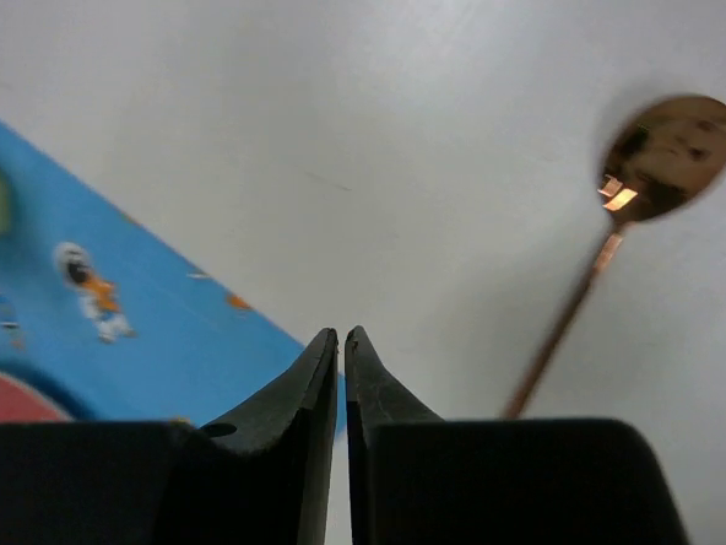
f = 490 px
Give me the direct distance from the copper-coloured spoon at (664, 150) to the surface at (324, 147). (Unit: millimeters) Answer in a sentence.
The copper-coloured spoon at (664, 150) and the surface at (324, 147) sit about 139 millimeters from each other.
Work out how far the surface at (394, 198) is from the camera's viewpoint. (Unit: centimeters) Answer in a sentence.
Along the camera's viewing axis, the surface at (394, 198) is 22.4 centimeters out.
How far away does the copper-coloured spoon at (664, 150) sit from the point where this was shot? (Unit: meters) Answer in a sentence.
The copper-coloured spoon at (664, 150) sits 0.183 meters from the camera.
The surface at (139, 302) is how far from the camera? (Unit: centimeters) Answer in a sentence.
The camera is separated from the surface at (139, 302) by 30.0 centimeters.
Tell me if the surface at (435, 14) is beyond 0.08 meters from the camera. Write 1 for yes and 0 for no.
1
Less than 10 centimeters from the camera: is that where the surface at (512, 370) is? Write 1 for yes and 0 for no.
0
